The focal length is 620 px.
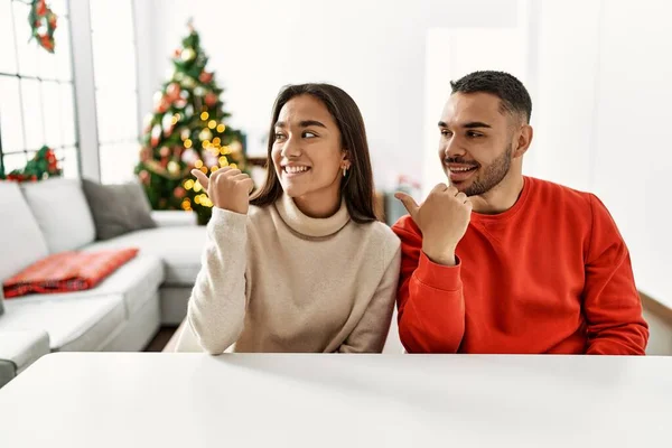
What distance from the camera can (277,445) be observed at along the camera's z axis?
2.65ft

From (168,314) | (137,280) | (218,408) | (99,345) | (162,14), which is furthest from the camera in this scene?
(162,14)

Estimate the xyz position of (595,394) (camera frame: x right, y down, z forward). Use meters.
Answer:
(0.41, 0.27, 0.97)

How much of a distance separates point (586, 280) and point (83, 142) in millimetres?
4224

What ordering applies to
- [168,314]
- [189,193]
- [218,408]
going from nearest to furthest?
1. [218,408]
2. [168,314]
3. [189,193]

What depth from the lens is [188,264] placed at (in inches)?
142

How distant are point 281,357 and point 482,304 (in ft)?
1.73

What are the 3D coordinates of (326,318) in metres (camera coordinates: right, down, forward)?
(-0.02, 0.21, 1.38)

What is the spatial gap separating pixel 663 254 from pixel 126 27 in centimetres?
507

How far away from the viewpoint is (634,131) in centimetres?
251

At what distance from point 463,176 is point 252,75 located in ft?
16.7

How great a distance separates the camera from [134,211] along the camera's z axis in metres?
4.27

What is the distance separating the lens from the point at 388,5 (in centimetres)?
618

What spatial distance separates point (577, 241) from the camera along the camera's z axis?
1459 millimetres

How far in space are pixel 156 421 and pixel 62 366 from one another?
30cm

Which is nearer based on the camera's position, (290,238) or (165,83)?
(290,238)

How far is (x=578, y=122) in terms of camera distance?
3146 mm

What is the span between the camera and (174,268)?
3.59 m

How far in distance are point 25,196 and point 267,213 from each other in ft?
8.03

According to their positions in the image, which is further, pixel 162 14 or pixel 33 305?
pixel 162 14

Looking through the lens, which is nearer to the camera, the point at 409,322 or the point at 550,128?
the point at 409,322

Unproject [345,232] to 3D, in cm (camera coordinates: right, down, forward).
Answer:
(2, 2, 144)

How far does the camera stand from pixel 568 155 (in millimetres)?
3277
